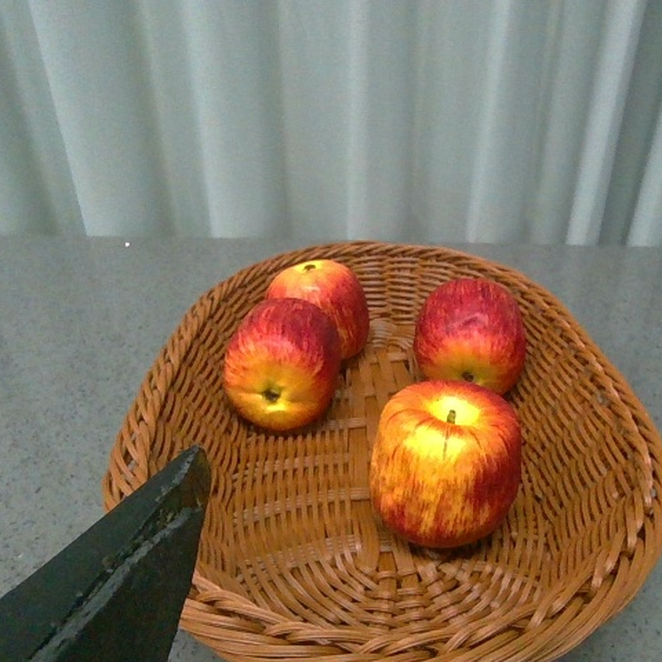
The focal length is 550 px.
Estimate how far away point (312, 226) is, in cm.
68.2
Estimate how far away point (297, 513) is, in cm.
27.2
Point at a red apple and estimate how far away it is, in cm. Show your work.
Location: (470, 327)
Edge pixels: (416, 320), (524, 343)
Apparent size = √((524 - 416)² + (343 - 320)²) = 110 px
Real size ≈ 6.6 cm
Depth = focal length · real size / apparent size = 550 · 6.6 / 110 = 33.0 cm
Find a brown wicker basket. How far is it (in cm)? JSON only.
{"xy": [302, 575], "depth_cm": 24.0}
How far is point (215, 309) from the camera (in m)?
0.356
